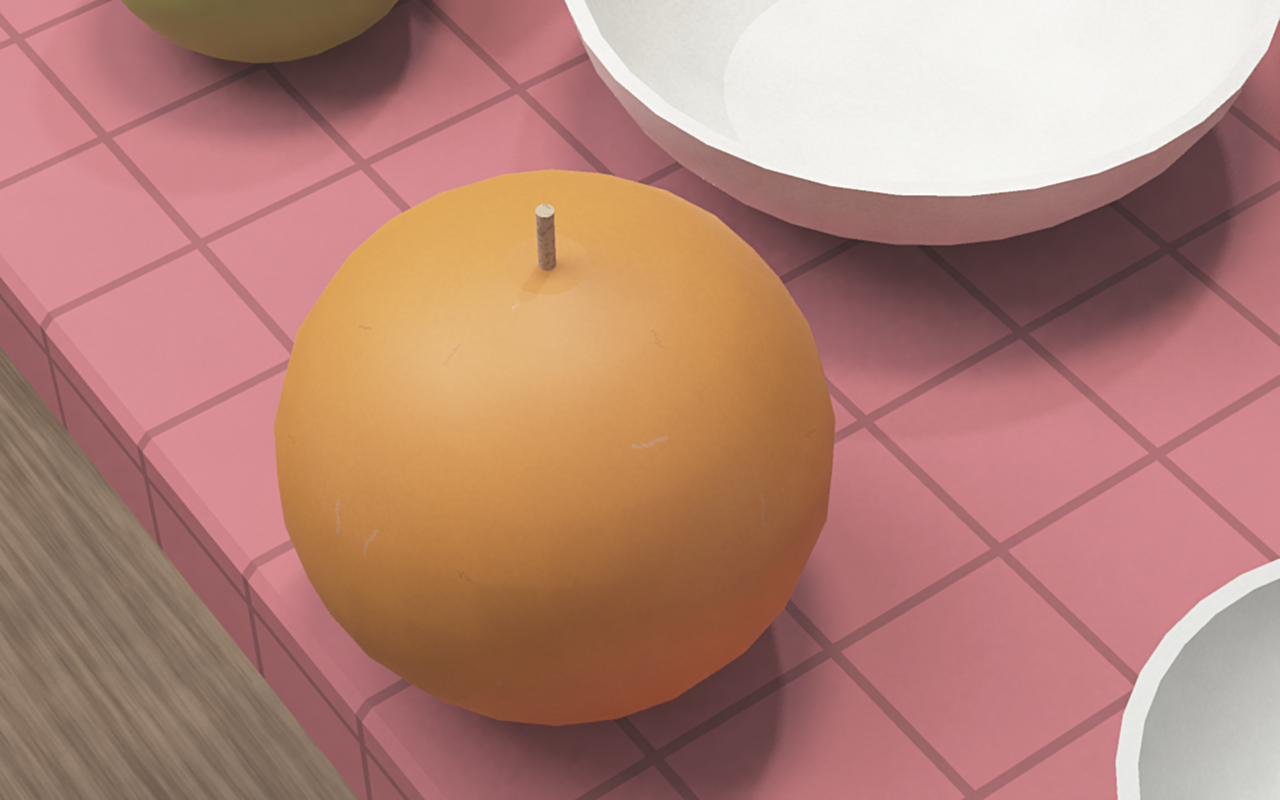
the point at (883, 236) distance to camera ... 477mm.
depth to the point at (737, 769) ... 433mm.
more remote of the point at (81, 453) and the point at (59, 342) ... The point at (81, 453).
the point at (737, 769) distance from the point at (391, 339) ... 87mm.
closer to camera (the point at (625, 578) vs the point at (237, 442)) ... The point at (625, 578).
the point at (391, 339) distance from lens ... 397mm.
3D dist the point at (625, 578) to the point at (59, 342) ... 146mm.
